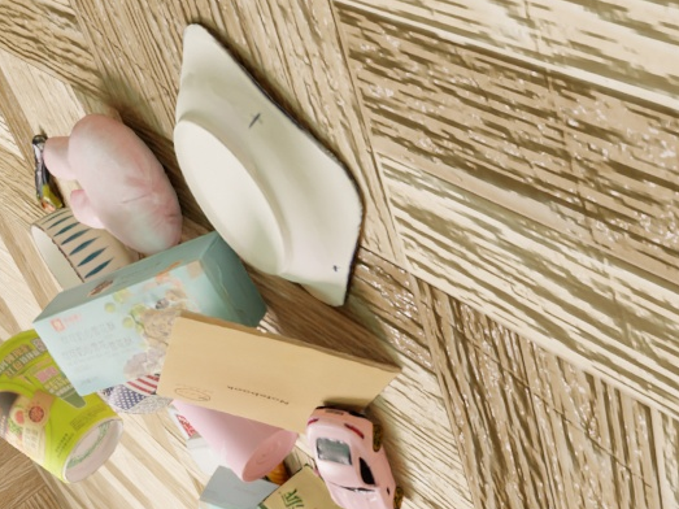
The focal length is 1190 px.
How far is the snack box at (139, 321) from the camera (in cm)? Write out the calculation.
Edge pixels: (53, 359), (249, 274)
Actual size ~ 16.3 cm
Size in the image = sqrt((249 - 53)**2 + (359 - 274)**2) = 214 px
Distance from the camera = focal length * actual size / size in the image = 1190 * 16.3 / 214 = 90.6 cm
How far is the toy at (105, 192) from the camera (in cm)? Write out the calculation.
Edge pixels: (78, 120), (157, 253)
Actual size ~ 12.1 cm
Size in the image = sqrt((157 - 78)**2 + (253 - 120)**2) = 155 px
Distance from the camera = focal length * actual size / size in the image = 1190 * 12.1 / 155 = 92.9 cm
